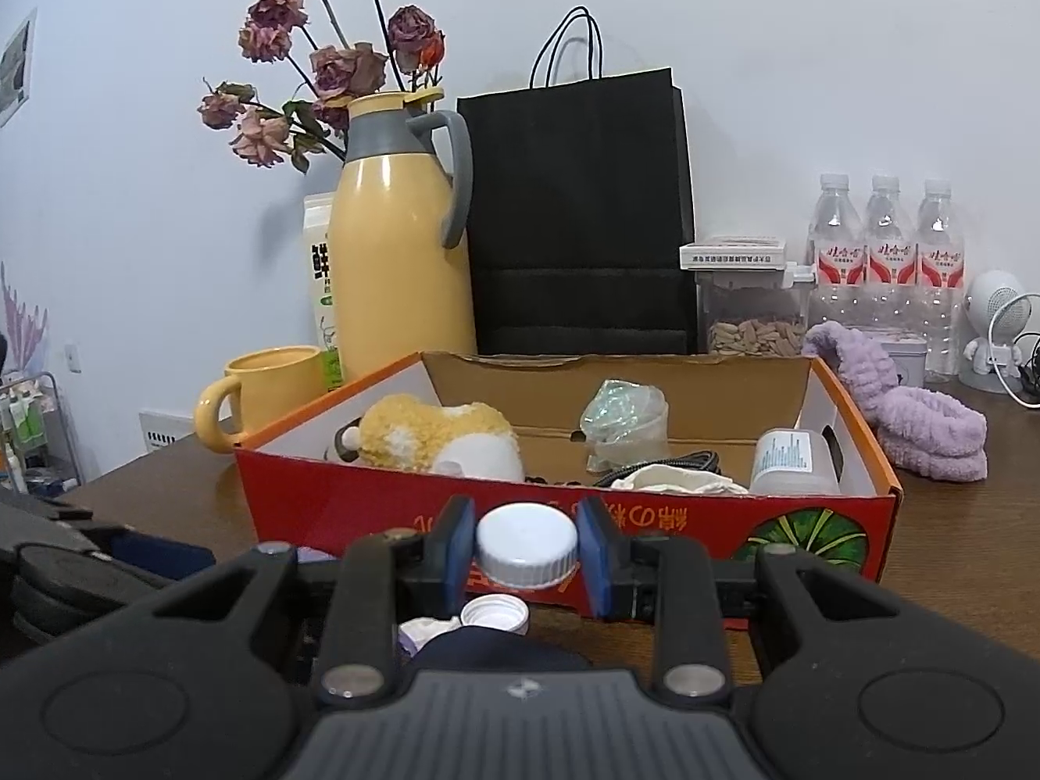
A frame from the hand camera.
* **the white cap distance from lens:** 119 mm
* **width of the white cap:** 21 mm
